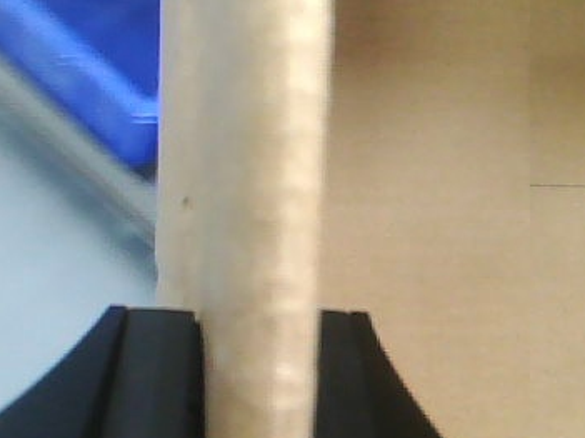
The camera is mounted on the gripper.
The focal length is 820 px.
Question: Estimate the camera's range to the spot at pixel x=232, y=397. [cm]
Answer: 9.2 centimetres.

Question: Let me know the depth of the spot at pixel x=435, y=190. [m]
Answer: 0.314 metres.

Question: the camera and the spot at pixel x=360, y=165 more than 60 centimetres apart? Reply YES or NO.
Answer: NO.

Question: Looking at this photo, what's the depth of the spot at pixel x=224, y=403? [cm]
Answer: 9.2 centimetres.

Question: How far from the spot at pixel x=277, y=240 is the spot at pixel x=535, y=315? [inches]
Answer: 10.0 inches.

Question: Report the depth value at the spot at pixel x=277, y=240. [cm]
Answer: 9.2 centimetres.

